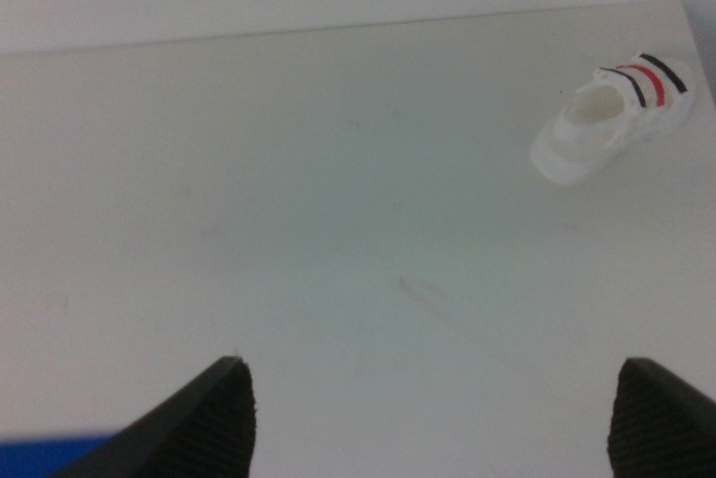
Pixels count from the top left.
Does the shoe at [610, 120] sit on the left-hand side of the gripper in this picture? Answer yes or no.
No

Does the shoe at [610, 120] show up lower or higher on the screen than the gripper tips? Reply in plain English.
The shoe at [610, 120] is higher in the image.

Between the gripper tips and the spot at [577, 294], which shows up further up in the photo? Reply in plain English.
In the photo, the spot at [577, 294] appears further up.

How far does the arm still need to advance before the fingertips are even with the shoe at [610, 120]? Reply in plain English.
Along where the gripper points, the separation between its tips and the shoe at [610, 120] is 30.5cm.

